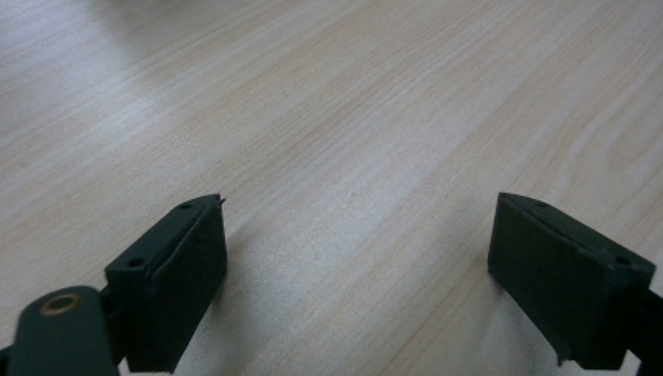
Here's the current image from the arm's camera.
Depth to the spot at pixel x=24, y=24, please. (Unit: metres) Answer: 0.155
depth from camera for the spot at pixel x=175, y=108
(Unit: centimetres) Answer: 13.0
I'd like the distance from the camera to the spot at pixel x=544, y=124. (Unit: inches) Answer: 5.1
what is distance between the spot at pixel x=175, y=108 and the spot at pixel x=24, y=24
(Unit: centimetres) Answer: 9.6
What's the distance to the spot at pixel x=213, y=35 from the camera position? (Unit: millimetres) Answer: 152
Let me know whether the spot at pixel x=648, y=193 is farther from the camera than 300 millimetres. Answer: No.
